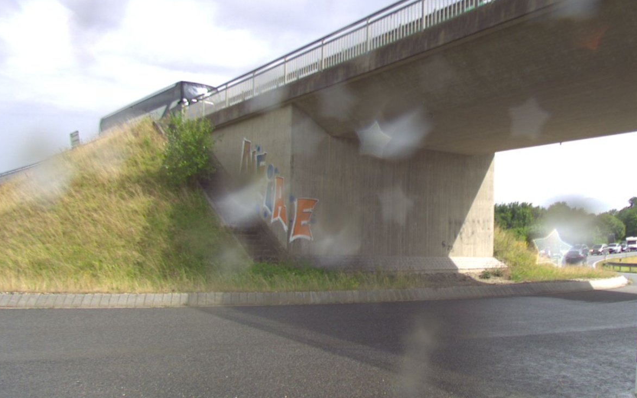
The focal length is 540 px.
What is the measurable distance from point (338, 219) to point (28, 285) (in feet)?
33.3

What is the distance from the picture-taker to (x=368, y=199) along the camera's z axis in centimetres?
2062

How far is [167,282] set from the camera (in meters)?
13.7

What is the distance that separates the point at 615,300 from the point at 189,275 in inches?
440

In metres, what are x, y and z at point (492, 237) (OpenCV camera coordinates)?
(8.26, 1.75, 24.87)

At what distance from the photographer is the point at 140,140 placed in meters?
22.8

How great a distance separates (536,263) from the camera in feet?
83.5

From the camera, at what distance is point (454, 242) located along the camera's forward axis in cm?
2327

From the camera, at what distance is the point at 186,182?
66.9 feet

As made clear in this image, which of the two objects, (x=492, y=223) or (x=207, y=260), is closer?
(x=207, y=260)

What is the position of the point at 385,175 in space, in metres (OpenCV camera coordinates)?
(2.64, -0.92, 21.17)

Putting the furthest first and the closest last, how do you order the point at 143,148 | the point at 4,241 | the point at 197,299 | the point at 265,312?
the point at 143,148
the point at 4,241
the point at 197,299
the point at 265,312

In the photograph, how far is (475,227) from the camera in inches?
950

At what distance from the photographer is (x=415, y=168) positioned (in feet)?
72.5

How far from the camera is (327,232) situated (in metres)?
19.4

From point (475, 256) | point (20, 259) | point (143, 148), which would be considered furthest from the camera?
point (475, 256)

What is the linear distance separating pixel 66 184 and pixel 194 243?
251 inches

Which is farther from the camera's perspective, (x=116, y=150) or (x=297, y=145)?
(x=116, y=150)

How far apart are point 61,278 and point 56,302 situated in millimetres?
3521

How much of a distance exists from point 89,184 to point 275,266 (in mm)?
8185

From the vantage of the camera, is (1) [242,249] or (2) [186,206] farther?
(2) [186,206]

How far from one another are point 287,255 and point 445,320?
30.8 feet

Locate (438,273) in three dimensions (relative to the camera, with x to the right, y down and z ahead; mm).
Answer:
(4788, 2874, 21043)
